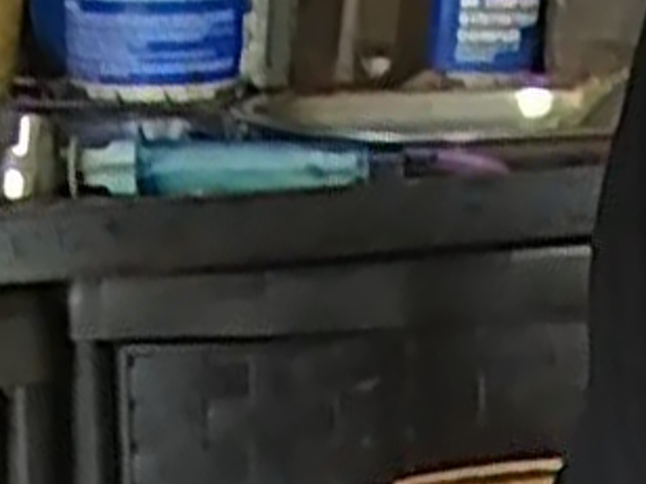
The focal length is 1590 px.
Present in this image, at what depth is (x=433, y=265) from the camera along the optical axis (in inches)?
22.88

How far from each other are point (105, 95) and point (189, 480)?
0.986 ft

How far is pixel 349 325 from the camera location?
58.3 cm

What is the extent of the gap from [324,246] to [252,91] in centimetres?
33.2

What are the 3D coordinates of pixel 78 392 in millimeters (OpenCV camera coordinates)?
(-88, 54, 566)

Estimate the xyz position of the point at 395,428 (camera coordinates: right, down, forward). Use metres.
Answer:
(0.027, 0.070, 0.603)

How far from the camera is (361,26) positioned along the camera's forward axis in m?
0.847

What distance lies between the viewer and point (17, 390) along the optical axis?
1.784 ft

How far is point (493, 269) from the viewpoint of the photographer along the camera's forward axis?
1.940 ft

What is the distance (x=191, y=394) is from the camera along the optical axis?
579 millimetres

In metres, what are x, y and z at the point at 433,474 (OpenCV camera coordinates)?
(0.041, 0.087, 0.603)

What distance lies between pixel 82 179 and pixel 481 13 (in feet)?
1.286

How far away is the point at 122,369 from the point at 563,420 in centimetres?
17.9

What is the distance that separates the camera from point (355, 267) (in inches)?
22.51

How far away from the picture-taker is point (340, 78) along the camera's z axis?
85.5 cm

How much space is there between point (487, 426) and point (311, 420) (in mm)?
73

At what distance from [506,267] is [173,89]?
0.299 m

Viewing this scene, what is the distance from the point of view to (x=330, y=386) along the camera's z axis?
0.590m
